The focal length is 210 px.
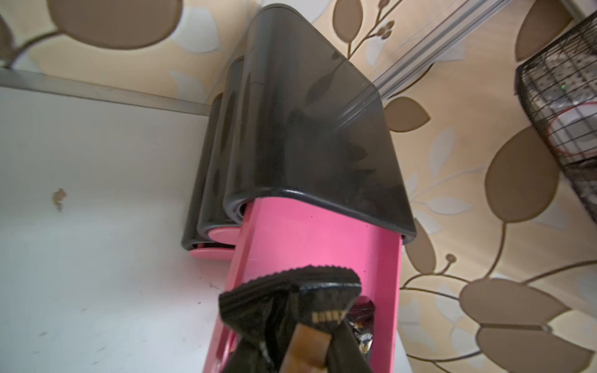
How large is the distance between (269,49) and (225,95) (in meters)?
0.088

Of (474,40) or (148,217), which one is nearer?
(148,217)

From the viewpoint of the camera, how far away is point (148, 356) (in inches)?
7.33

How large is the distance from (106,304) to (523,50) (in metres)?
0.610

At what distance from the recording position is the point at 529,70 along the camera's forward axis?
217 mm

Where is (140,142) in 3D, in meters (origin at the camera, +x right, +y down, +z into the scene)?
(-0.186, -0.047, 0.246)

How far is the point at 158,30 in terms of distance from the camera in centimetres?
22.5

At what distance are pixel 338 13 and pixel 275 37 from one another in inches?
6.32

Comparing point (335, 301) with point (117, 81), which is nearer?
point (335, 301)

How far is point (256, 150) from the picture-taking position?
0.130 metres

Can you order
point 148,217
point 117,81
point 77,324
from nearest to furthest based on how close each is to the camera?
point 77,324 < point 148,217 < point 117,81

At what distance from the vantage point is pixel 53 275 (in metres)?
0.169

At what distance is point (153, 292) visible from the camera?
0.204 m

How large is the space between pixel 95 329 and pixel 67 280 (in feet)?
0.148

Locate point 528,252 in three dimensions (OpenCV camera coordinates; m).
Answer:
(0.370, 0.101, 0.333)

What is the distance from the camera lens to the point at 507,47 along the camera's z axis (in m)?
0.332

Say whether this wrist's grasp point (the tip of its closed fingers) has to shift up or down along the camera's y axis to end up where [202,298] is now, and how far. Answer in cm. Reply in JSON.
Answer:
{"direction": "down", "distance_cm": 6.6}

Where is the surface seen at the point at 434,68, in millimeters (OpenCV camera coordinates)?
(267, -213, 406)

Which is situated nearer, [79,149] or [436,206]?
[79,149]

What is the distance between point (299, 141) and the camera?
141mm

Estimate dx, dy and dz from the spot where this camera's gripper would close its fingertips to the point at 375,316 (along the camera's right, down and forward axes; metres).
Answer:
(0.079, 0.073, 0.114)

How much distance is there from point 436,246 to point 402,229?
1.019 ft

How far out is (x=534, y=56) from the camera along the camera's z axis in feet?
0.684

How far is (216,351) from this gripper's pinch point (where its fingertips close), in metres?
0.057

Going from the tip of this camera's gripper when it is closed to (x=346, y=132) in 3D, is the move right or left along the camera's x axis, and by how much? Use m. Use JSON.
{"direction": "right", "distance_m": 0.044}

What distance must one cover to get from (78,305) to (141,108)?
0.204 m

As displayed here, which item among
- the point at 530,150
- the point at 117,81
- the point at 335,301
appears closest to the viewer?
the point at 335,301
